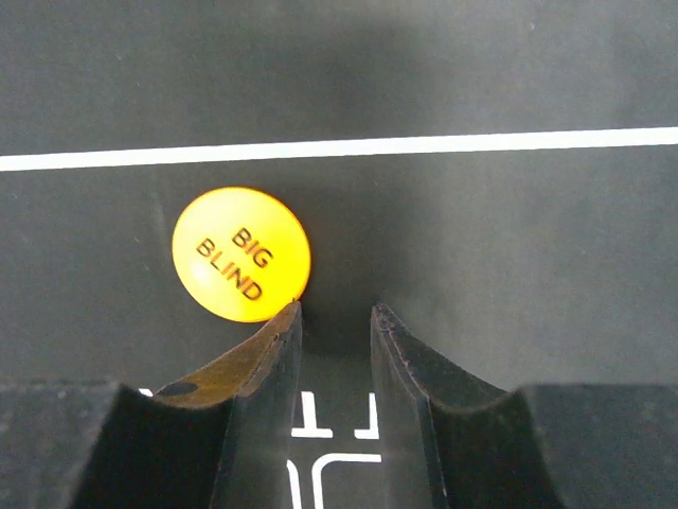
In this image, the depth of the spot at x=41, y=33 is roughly 13 centimeters.
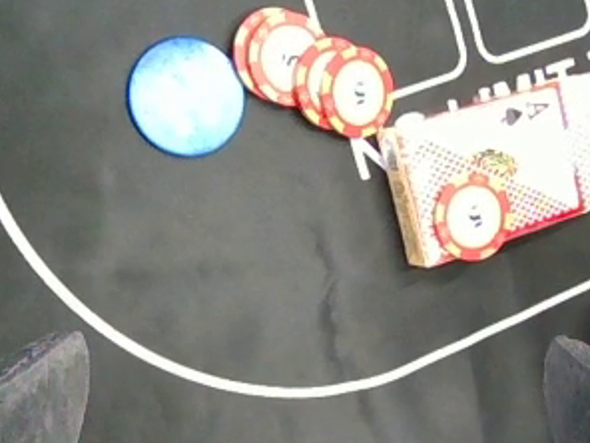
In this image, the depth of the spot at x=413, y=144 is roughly 35 centimeters.
